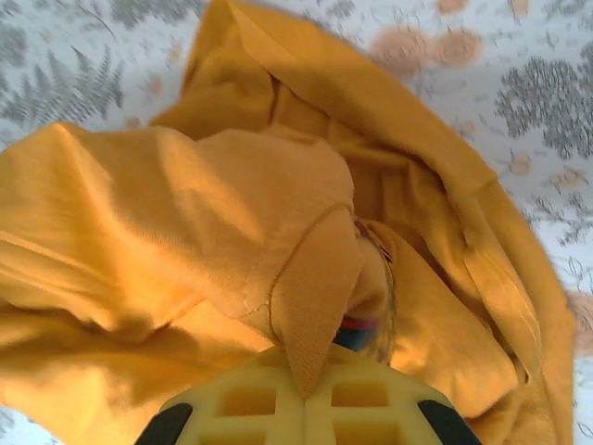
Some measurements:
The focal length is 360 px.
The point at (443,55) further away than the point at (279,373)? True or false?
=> true
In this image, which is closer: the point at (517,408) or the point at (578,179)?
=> the point at (517,408)
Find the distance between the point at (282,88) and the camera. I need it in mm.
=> ~284 mm
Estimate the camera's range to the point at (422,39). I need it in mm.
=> ~270 mm
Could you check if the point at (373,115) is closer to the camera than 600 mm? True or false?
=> true
